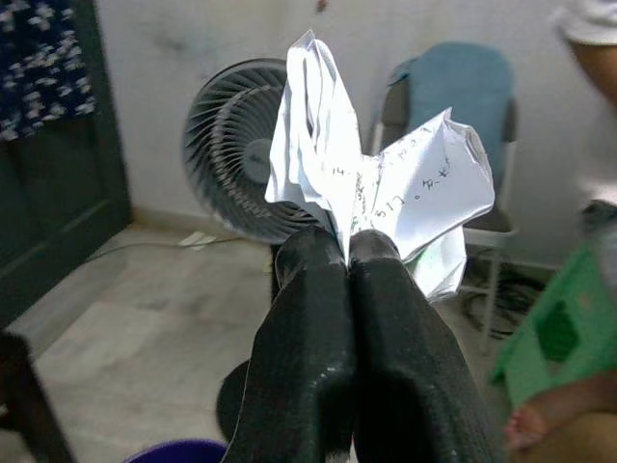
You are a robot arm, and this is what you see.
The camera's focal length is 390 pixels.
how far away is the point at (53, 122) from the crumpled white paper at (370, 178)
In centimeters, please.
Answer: 123.5
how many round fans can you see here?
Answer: there's one round fan.
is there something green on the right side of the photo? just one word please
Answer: yes
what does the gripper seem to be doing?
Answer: picking up crumpled paper
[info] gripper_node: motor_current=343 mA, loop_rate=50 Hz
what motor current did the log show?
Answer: the log showed a motor current of 343 mA.
